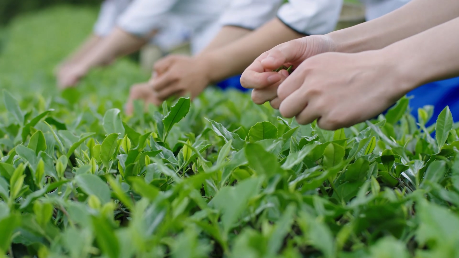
### Can you tell how far the dark green mature leaf at pixel (234, 200) is from the camera? (in inches) Reply in plain English.
The estimated depth of the dark green mature leaf at pixel (234, 200) from the camera is 17.4 inches.

### How wide does the hand have to open to take the dark green mature leaf at pixel (234, 200)? (in inches) Reply in plain English.
The width across the dark green mature leaf at pixel (234, 200) works out to 1.0 inches.

